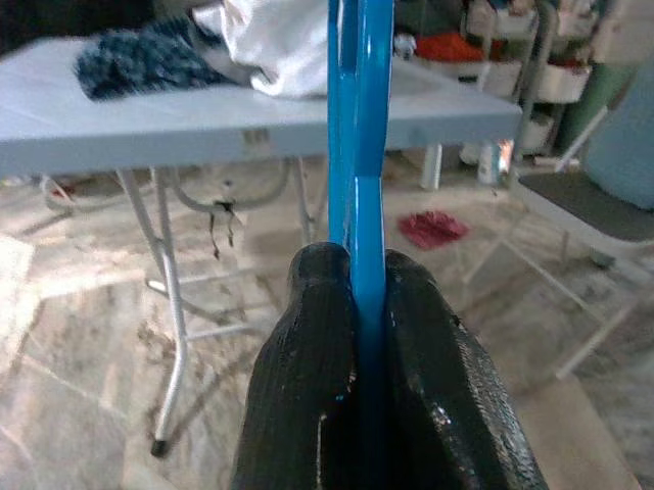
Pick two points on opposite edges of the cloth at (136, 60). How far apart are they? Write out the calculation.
Actual span ≈ 15.4 cm
Endpoints: (75, 70), (195, 51)
Span in the image = √((195 − 75)² + (70 − 51)²) = 121 px
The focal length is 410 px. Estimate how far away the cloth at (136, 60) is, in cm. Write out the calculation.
Distance = focal length × actual span / span in the image = 410 × 15.4 / 121 = 52.2 cm
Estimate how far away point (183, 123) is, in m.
0.447
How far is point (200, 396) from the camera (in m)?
0.968
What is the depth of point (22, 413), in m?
0.922
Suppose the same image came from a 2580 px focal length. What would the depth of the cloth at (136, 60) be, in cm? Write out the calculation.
Distance = focal length × actual span / span in the image = 2580 × 15.4 / 121 = 328.4 cm
